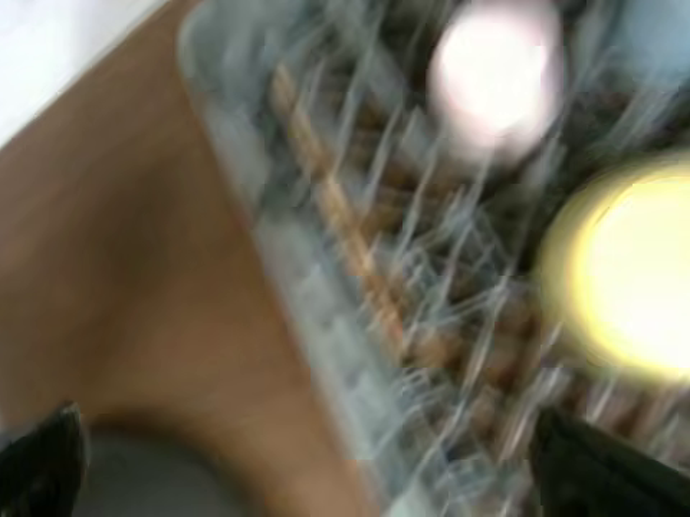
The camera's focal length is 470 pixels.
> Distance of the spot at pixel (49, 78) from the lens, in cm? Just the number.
48.8
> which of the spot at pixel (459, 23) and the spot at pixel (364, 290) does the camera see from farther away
spot at pixel (364, 290)
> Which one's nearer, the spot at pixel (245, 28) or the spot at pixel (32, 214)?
spot at pixel (245, 28)
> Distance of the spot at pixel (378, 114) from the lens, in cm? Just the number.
37.4
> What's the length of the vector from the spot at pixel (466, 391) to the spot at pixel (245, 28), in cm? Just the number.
32.4
